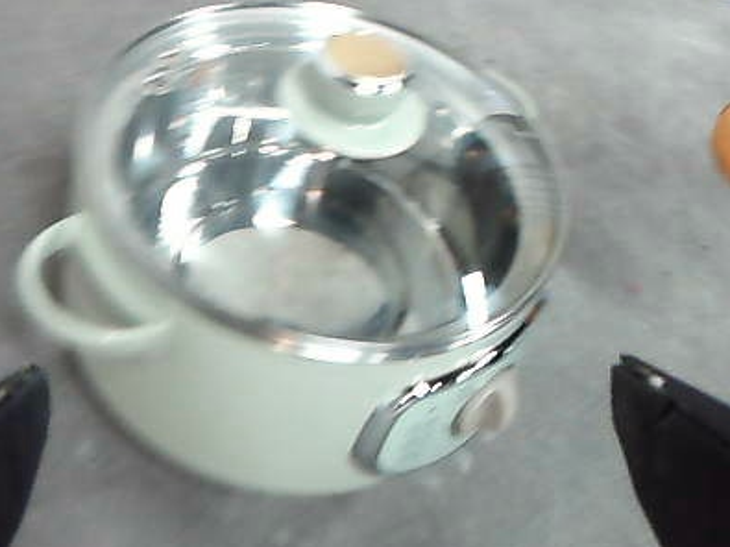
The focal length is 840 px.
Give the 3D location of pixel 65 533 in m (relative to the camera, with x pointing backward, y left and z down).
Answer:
(-0.400, 0.141, 0.122)

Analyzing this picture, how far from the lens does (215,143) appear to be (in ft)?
1.540

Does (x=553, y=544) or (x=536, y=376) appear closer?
(x=553, y=544)

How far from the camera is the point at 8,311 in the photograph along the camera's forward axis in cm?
46.7

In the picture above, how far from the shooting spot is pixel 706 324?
0.598 m

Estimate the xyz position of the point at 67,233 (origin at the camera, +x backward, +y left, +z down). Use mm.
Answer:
(-365, 131, -17)

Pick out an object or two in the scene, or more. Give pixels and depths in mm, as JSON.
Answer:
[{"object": "pot", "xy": [283, 329], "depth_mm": 336}]

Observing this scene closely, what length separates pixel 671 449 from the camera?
0.117 meters

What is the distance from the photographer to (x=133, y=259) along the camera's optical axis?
343 mm

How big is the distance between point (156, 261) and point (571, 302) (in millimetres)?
329

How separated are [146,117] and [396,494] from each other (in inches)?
9.32

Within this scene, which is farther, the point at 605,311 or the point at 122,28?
the point at 122,28

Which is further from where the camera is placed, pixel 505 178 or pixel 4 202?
pixel 4 202

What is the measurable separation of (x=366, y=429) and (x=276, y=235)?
20.2 cm

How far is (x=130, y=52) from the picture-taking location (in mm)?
416

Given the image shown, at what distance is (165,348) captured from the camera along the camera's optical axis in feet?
1.159

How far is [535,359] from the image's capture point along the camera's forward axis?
1.769 feet

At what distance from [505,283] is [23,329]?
264 millimetres
